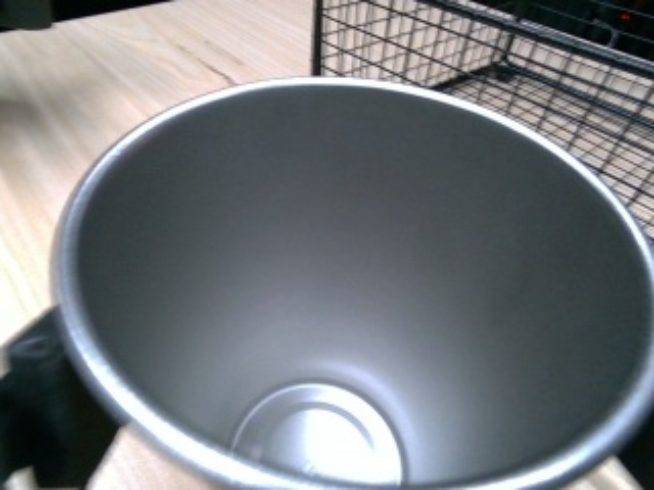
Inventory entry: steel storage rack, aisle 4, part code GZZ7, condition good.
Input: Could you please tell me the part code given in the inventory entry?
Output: The part code is GZZ7.
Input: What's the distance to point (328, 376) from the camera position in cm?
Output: about 12.7 cm
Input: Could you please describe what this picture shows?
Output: The picture looks down into an empty, round metal container with a shiny rim, with a light wood-grain surface and a black wire basket behind it.
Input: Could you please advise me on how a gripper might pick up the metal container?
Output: It could gently pinch the container's wall at the rim, with one finger inside and one outside.
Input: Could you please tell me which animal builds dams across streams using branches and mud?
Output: The beaver.
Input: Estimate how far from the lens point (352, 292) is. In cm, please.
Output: about 11.6 cm
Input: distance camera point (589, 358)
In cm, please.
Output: about 6.7 cm
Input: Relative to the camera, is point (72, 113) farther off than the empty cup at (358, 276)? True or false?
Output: true
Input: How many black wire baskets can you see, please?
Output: There is one black wire basket in view.
